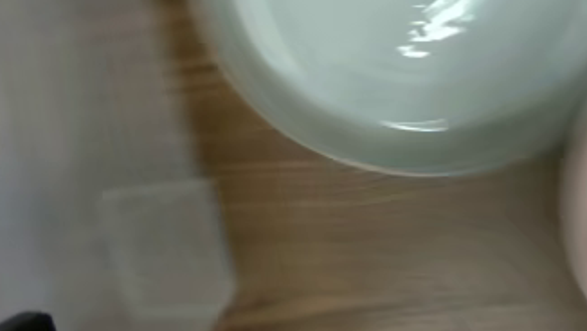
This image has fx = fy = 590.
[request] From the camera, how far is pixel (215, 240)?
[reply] Looks like 0.320 metres.
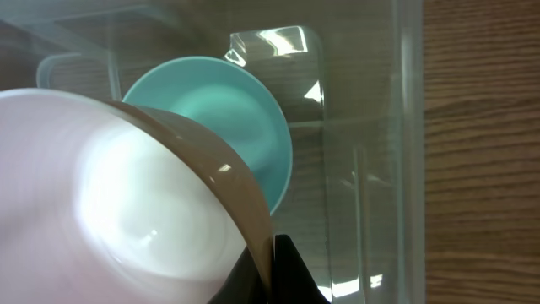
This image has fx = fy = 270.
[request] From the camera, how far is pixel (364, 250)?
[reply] Looks like 0.227 metres.
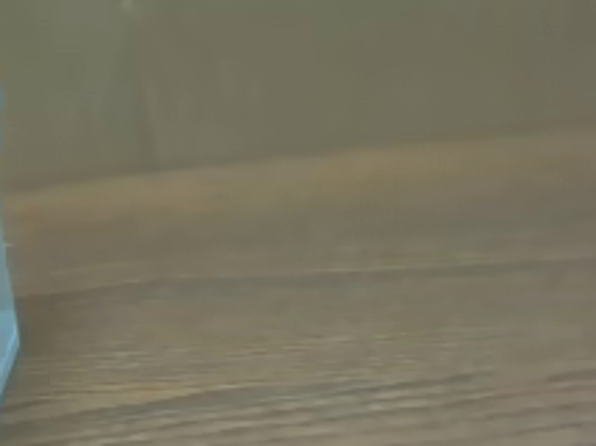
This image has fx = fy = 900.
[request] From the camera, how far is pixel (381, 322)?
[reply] Looks like 0.449 metres.
